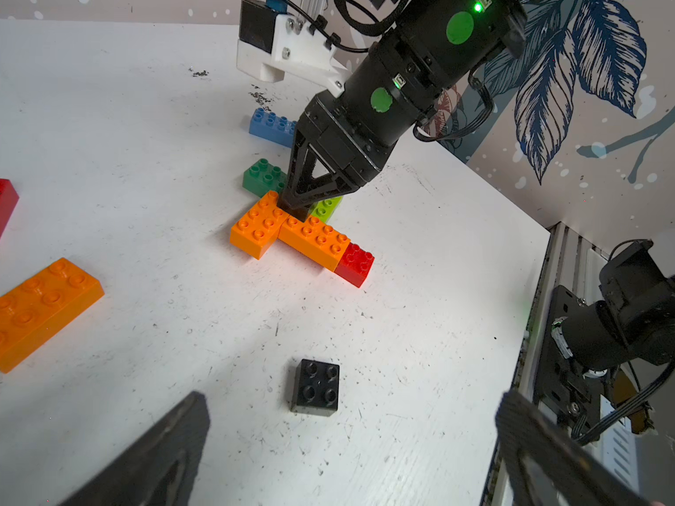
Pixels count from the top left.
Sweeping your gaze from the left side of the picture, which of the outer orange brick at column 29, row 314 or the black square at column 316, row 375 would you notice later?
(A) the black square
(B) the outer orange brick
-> A
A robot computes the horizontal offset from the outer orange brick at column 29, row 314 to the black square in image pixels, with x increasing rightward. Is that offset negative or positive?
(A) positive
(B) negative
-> A
